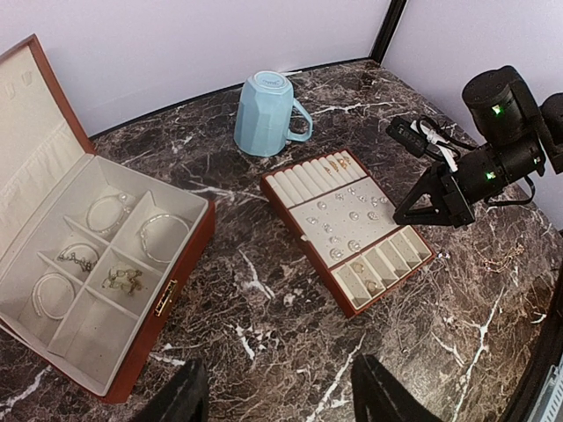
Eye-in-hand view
What's the sideways correction so the jaws line up with the blue mug? Left 1.4 cm.
Would moving the gripper 40 cm in its pointing direction leave it still before the blue mug? (yes/no) No.
If I want the jaws centered on the blue mug vertically in the wrist view, how far up or down do I go? Up 6.1 cm.
